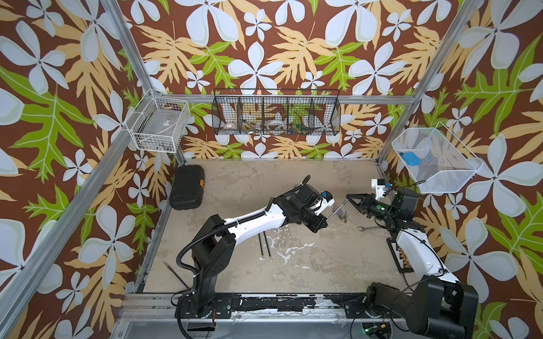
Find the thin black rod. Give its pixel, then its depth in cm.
(165, 263), 86.1 cm
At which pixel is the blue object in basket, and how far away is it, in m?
(412, 159), 0.869 m
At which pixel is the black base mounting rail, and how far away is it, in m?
(348, 306), 0.755 m
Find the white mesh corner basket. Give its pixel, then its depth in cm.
(446, 164), 78.7 cm
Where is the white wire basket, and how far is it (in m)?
(161, 125), 0.869 m
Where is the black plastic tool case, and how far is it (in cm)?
(187, 189), 101.6 cm
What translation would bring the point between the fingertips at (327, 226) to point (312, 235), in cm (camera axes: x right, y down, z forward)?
-3.4, 7.1, 13.3
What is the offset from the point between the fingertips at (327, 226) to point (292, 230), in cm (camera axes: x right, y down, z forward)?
-11.9, 5.5, 14.9
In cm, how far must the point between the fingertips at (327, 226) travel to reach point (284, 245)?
21.9
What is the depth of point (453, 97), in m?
0.767
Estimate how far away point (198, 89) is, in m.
0.936
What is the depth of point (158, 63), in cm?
84.9
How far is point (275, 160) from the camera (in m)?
1.251
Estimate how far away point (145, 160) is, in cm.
91.3
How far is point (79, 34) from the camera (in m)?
0.598
